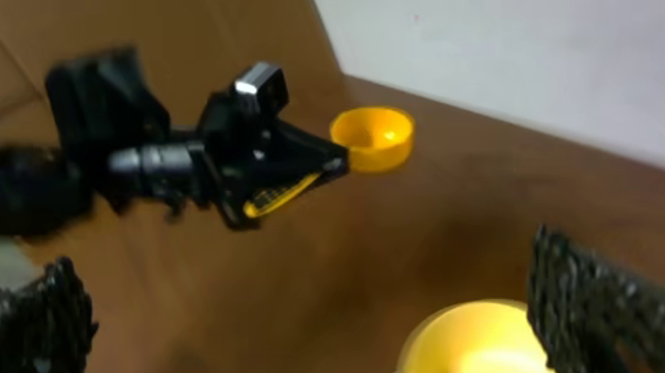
The pale yellow bowl at pixel (372,130) sits 290 millimetres from the gripper's fingertips.
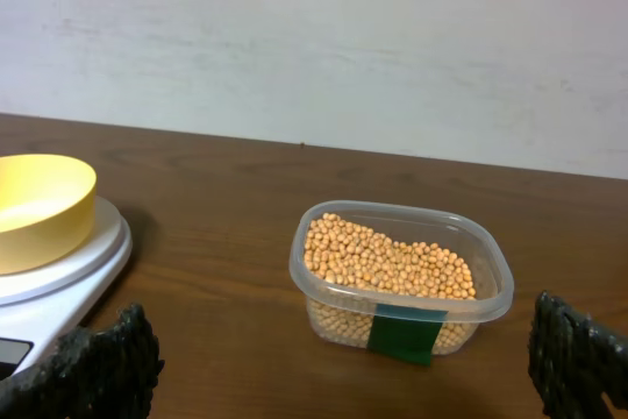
The scale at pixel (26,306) sits 279 millimetres from the gripper's fingertips.
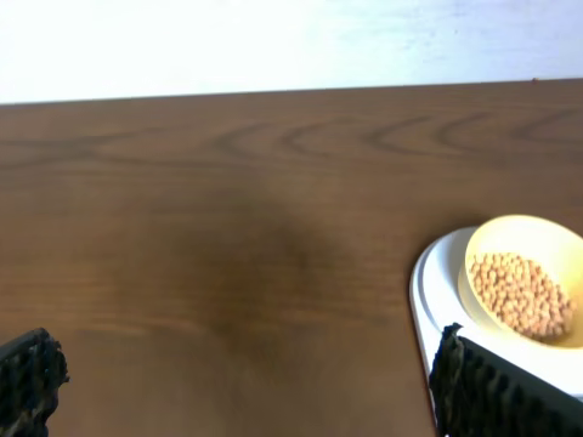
The scale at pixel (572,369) sits 377 millimetres from the gripper's fingertips.
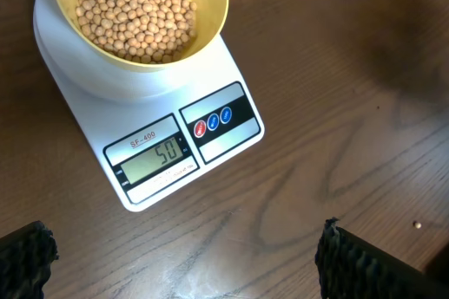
The scale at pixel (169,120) sits 160 millimetres from the gripper's fingertips.
